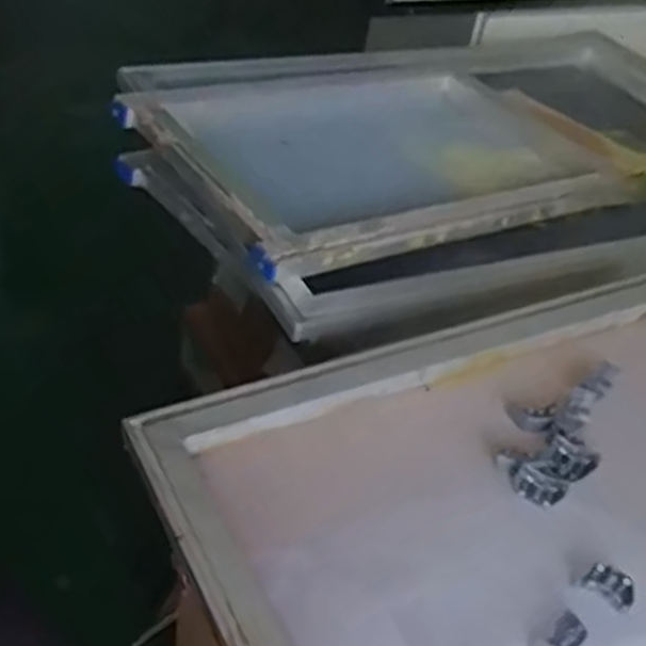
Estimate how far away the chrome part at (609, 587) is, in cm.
60.3
